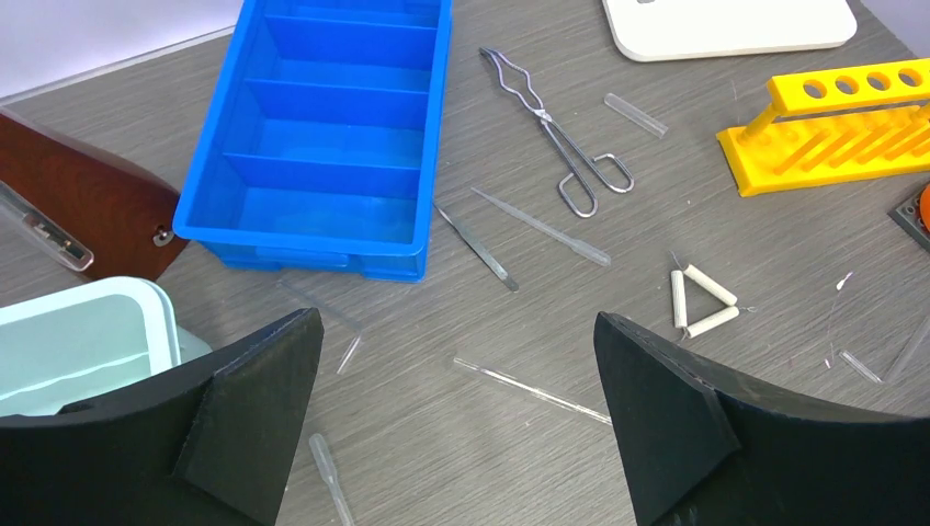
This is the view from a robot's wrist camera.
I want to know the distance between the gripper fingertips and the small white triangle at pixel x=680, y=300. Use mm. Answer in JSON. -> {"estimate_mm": 360}
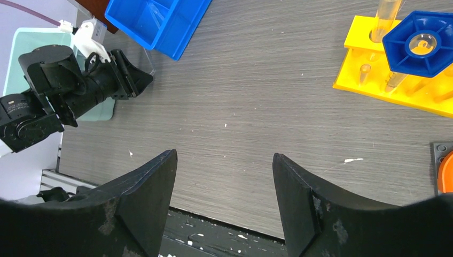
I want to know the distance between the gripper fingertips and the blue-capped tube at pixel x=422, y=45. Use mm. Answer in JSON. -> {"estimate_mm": 187}
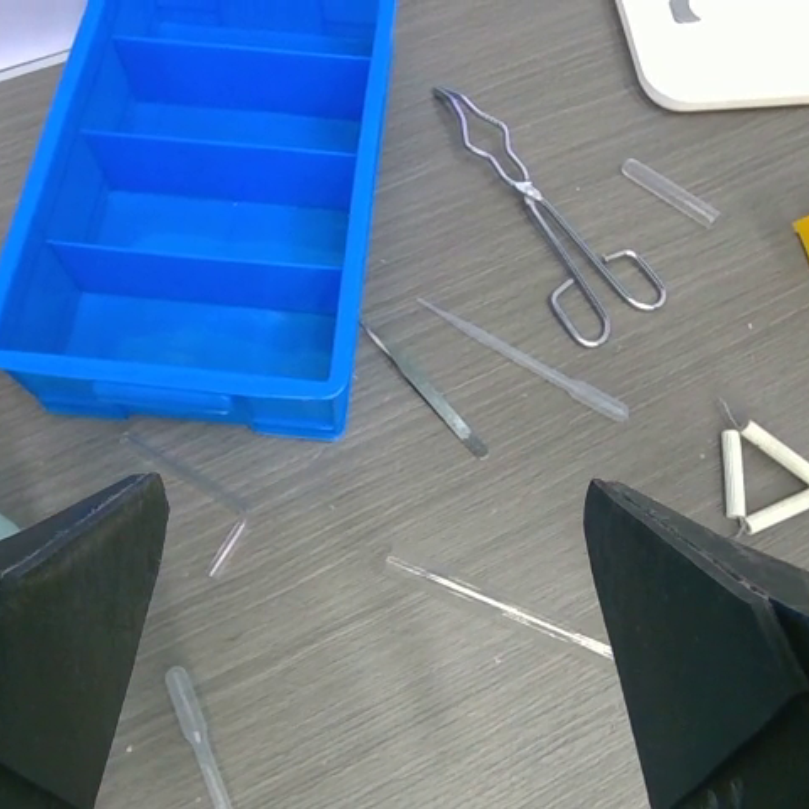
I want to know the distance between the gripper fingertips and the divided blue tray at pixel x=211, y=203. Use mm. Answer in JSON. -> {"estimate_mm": 410}
